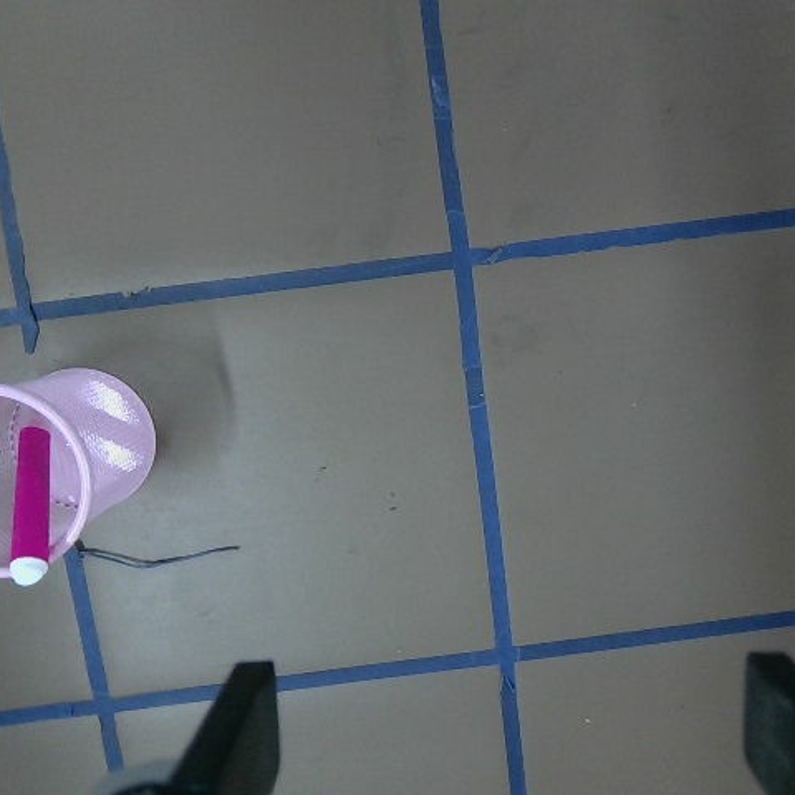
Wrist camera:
Q: To center the gripper on the pink pen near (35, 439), go left or right? Tell me briefly.
A: Confirmed: left.
Q: How far in front of the end effector tip, along its axis, is the pink pen? Tell me briefly.
A: Approx. 0.241 m.
Q: Compute the up-down displacement of the pink pen from the gripper's pointing axis in the gripper's frame. Answer in a sentence.
A: The pink pen is 0.009 m up.
